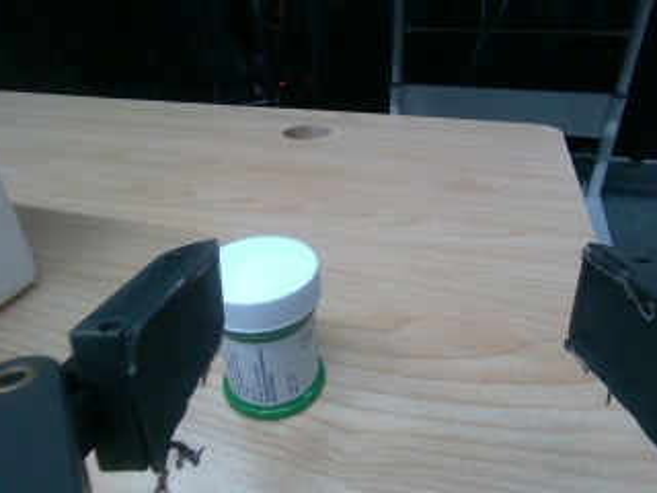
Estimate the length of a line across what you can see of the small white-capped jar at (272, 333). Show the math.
True size ≈ 6.4 cm
Opposite edges: (270, 236), (274, 417)
Size in pixels = √((274 − 270)² + (417 − 236)²) = 181 px
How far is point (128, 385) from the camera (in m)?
0.062
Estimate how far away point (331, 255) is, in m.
0.254
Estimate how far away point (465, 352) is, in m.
0.187
